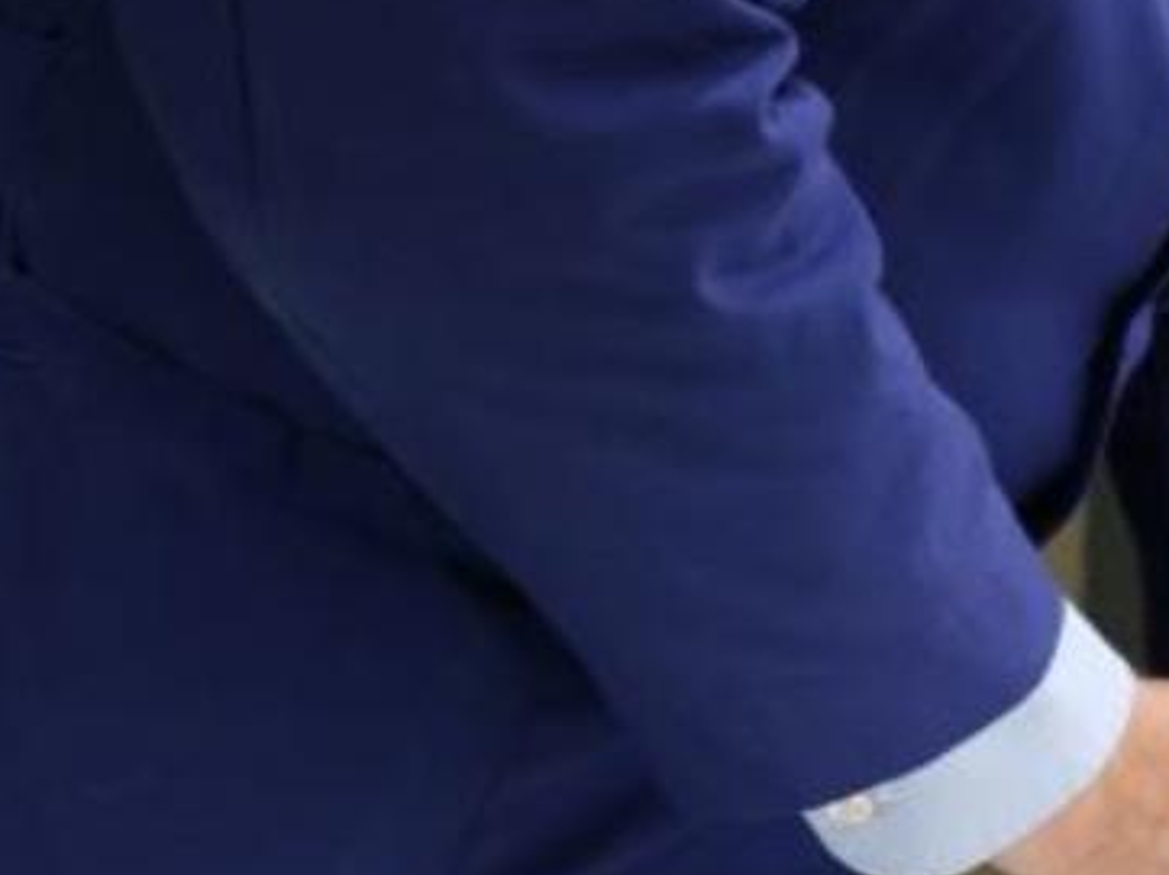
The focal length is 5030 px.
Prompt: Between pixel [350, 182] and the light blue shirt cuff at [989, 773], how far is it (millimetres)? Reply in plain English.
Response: 206 millimetres

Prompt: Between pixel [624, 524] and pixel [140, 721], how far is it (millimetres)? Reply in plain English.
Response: 162 millimetres

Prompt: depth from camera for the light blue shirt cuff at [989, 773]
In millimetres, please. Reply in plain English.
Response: Roughly 1178 millimetres from the viewpoint.

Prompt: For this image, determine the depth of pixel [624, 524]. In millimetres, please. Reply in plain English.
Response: Estimated at 1122 millimetres.

